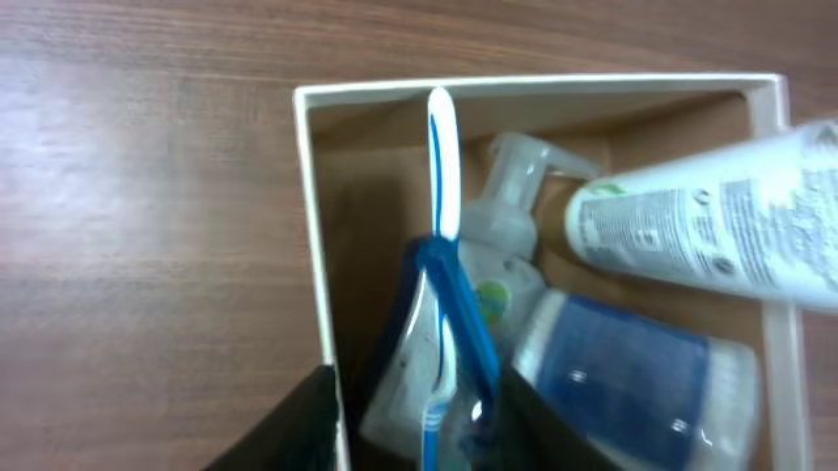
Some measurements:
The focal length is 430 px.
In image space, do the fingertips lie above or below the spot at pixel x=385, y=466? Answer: above
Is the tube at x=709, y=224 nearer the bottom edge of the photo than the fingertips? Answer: no
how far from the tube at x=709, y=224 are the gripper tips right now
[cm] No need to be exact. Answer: 12 centimeters
